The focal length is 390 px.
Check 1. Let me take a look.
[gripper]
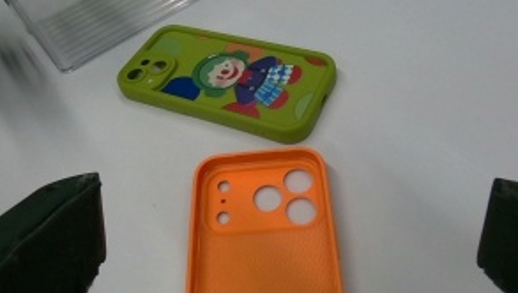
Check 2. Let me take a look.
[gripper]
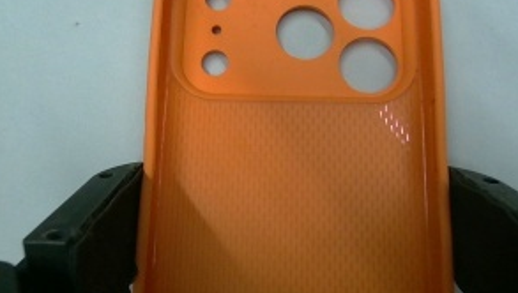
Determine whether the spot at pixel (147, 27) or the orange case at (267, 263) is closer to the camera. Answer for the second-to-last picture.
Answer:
The orange case at (267, 263), I think.
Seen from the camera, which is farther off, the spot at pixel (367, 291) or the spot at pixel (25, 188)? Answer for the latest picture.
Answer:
It would be the spot at pixel (25, 188).
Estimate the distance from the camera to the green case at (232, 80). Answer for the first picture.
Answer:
Around 0.269 m.
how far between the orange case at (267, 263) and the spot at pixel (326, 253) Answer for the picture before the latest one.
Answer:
Looks like 0.030 m.
